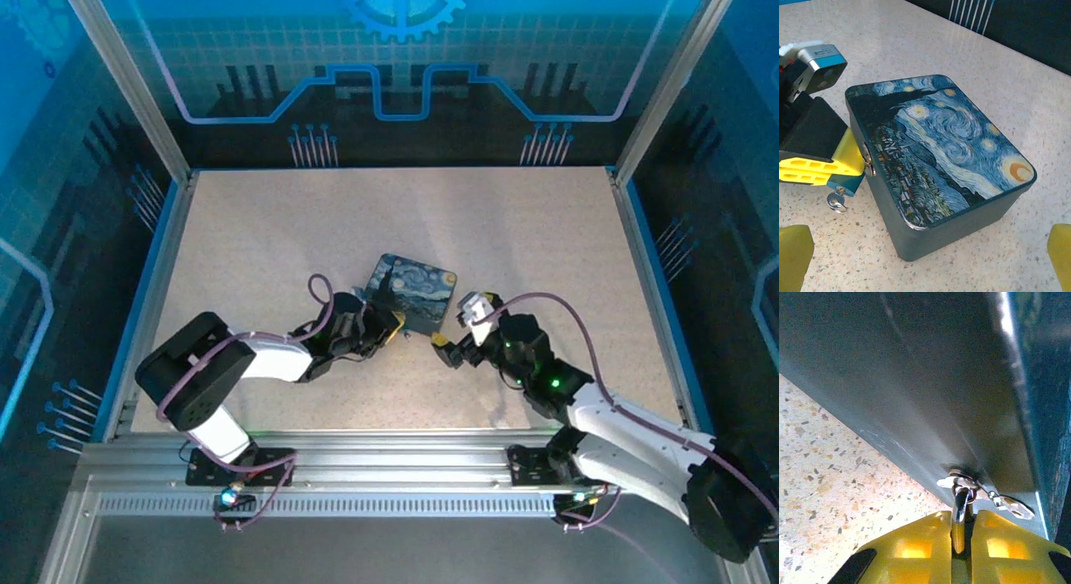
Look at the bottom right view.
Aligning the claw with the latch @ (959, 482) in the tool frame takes 1 mm to the left and 18 mm up.
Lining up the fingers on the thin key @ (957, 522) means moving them 1 mm to the left and 13 mm up.
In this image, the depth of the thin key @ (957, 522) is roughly 78 mm.
